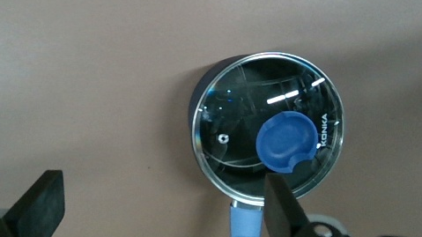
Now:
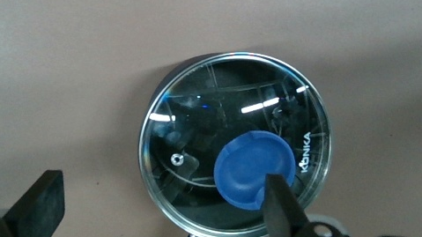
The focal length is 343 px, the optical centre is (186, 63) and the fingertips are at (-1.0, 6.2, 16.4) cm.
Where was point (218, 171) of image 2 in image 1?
[259, 143]
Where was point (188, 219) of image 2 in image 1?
[232, 189]
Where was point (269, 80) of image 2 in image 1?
[289, 76]
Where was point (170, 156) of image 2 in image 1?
[217, 136]
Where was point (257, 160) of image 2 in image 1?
[288, 135]
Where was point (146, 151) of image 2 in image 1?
[197, 134]
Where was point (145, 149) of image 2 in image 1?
[197, 132]
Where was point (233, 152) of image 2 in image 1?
[270, 129]
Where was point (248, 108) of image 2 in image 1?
[272, 100]
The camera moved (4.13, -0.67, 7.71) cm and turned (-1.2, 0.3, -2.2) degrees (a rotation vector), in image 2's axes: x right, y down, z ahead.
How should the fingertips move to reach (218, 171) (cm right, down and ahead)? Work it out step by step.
Match in image 1: (259, 143)
Lens distortion: small
Without the rotation = (259, 143) rotated by (1.2, -0.3, 2.2) degrees = (254, 138)
Parallax in x = 254 - 218 = 36 px
Pixels from centre = 254 - 186 = 68 px
Depth = (focal length * move right - pixels from centre * move ahead) / parallax = (343 * 4.13 - 68 * 7.71) / 36 = (1416.59 - 524.28) / 36 = 892.31 / 36 = 24.8 cm
Right of the camera = (x - centre x) * depth / focal length = (218 - 186) * 24.8 / 343 = 2.3 cm
Down from the camera = (y - centre y) * depth / focal length = (171 - 63) * 24.8 / 343 = 7.8 cm
From the fingertips = (right, down, depth) - fingertips = (2.3, 7.8, 24.8) - (-1.0, 6.2, 16.4) = (3.3, 1.6, 8.4) cm
Is that point where the fingertips would close? no
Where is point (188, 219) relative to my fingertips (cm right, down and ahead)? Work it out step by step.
Match in image 1: (232, 189)
Lens distortion: small
Without the rotation = (232, 189) rotated by (1.2, -0.3, 2.2) degrees = (225, 182)
Parallax in x = 225 - 188 = 37 px
Pixels from centre = 225 - 186 = 39 px
Depth = (focal length * move right - pixels from centre * move ahead) / parallax = (343 * 4.13 - 39 * 7.71) / 37 = (1416.59 - 300.69) / 37 = 1115.9 / 37 = 30.2 cm
Right of the camera = (x - centre x) * depth / focal length = (188 - 186) * 30.2 / 343 = 0.2 cm
Down from the camera = (y - centre y) * depth / focal length = (219 - 63) * 30.2 / 343 = 13.7 cm
From the fingertips = (right, down, depth) - fingertips = (0.2, 13.7, 30.2) - (-1.0, 6.2, 16.4) = (1.2, 7.5, 13.8) cm
Is that point where the fingertips would close? no
